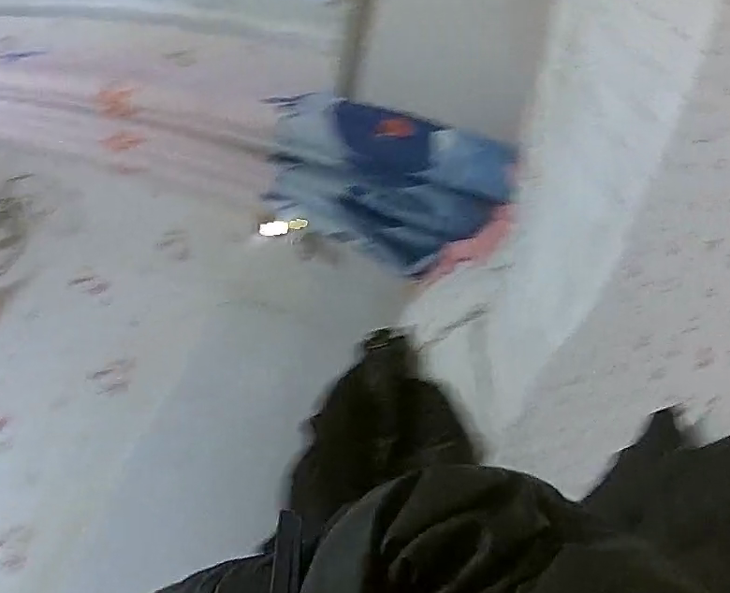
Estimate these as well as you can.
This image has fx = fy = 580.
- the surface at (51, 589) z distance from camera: 962 mm
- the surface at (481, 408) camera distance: 921 mm
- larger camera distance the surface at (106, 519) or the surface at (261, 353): the surface at (261, 353)
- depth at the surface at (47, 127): 1185 mm
